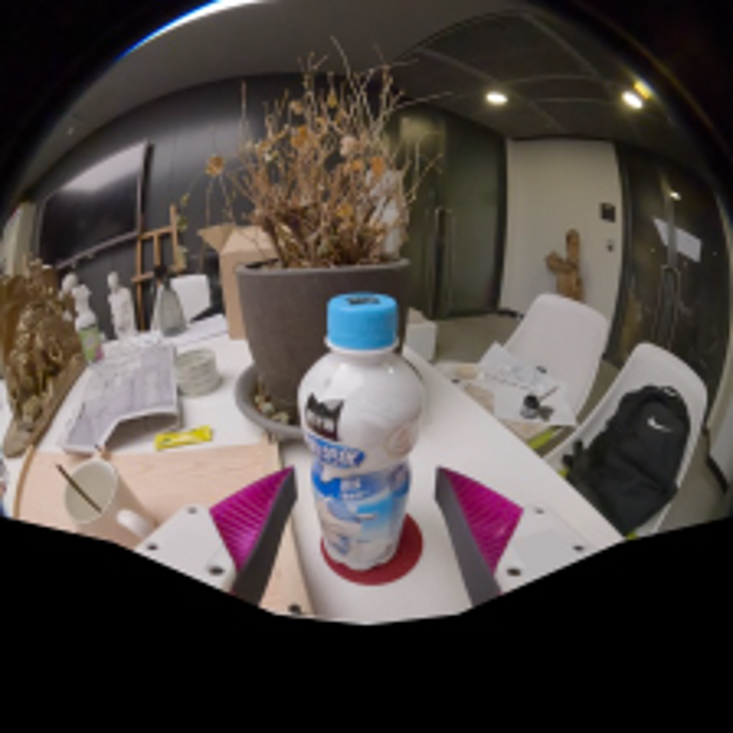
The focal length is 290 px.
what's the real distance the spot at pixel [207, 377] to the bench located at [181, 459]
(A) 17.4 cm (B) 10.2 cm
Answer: A
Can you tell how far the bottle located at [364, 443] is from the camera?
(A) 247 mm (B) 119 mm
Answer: B
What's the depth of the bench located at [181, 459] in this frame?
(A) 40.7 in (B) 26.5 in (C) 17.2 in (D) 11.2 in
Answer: D
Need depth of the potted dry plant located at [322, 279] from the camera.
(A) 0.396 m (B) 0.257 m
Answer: B
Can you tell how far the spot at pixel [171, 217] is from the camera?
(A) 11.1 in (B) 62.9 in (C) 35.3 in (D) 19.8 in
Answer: B
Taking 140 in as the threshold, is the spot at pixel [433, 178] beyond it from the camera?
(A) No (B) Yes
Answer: A
